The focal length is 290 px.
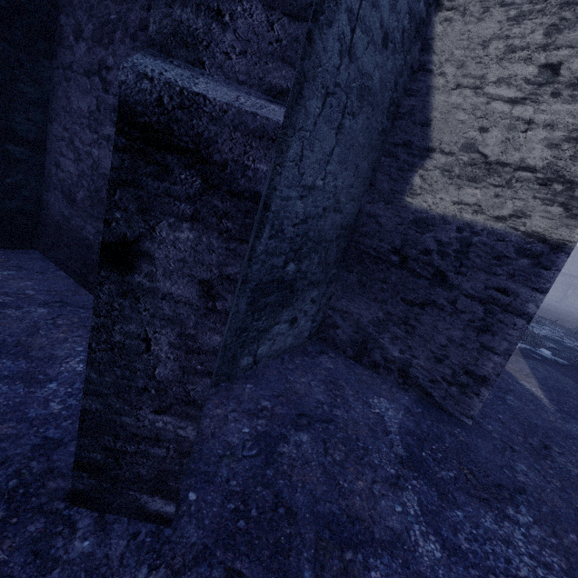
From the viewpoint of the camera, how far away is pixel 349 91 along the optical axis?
295 cm

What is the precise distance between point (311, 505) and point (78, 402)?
6.66 ft

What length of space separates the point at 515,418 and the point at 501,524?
2687 millimetres

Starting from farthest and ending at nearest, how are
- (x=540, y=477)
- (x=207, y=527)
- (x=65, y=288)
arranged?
(x=65, y=288) > (x=540, y=477) > (x=207, y=527)

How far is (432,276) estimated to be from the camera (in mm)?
4045

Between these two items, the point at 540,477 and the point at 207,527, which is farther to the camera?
the point at 540,477

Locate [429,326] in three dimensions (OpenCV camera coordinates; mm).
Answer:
(1984, 535, 4115)

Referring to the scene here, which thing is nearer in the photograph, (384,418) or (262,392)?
(262,392)

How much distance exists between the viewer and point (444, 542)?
2.23 metres

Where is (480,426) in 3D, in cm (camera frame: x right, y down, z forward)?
(264, 191, 403)

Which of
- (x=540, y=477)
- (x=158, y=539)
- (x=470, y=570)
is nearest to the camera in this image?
(x=158, y=539)

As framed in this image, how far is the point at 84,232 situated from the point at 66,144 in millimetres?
1325

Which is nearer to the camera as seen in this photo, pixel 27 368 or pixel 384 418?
pixel 27 368

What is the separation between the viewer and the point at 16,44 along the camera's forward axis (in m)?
3.90

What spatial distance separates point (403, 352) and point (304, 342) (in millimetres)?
1495

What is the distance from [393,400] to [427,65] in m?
4.51

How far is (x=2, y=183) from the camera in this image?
14.2 ft

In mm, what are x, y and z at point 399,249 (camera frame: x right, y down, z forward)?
(1608, -573, 4240)

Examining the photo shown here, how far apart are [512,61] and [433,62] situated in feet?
2.88

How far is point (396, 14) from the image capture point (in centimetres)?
309

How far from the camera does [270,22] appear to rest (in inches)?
46.6

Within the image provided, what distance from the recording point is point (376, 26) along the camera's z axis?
2.89 m

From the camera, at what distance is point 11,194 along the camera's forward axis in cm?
445
